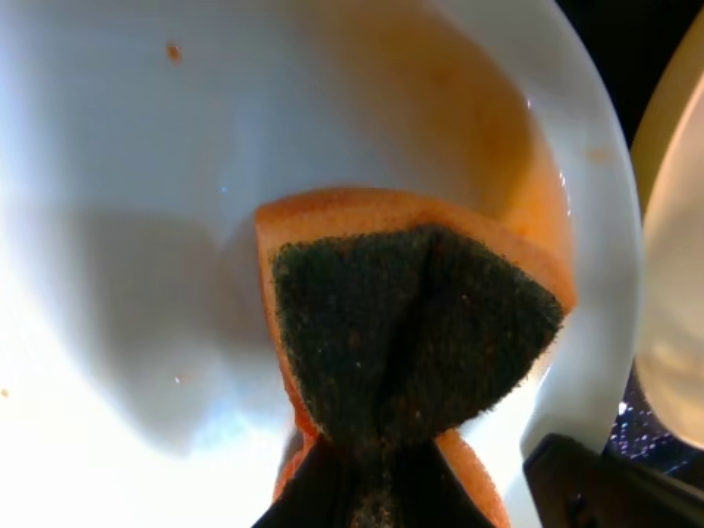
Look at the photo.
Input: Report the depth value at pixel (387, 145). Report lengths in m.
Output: 0.091 m from the camera.
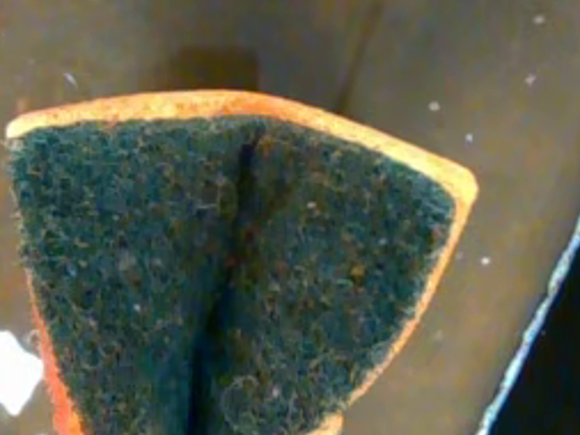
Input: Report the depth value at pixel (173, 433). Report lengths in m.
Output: 0.079 m from the camera.
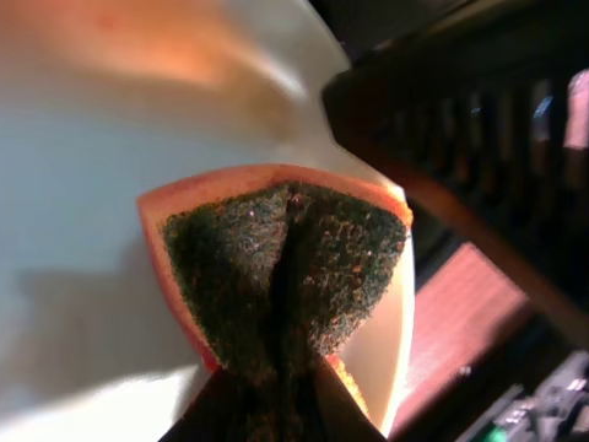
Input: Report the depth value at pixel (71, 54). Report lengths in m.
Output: 0.073 m from the camera.
